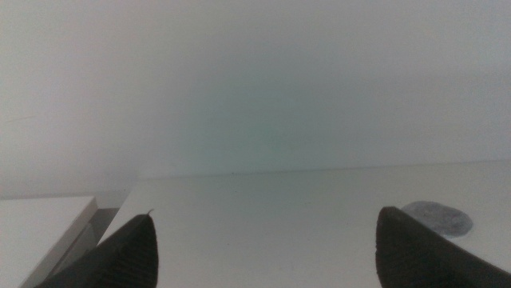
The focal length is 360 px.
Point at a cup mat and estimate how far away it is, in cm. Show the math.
Pixel: (435, 218)
Endpoints: (416, 201), (467, 233)
Span in pixels = sqrt((467 - 416)**2 + (233 - 201)**2) = 60 px
Actual span ~ 8.6 cm
Depth = focal length * actual span / span in pixels = 360 * 8.6 / 60 = 51.6 cm
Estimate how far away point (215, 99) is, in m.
0.616
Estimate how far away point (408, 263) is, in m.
0.097
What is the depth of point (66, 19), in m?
0.561
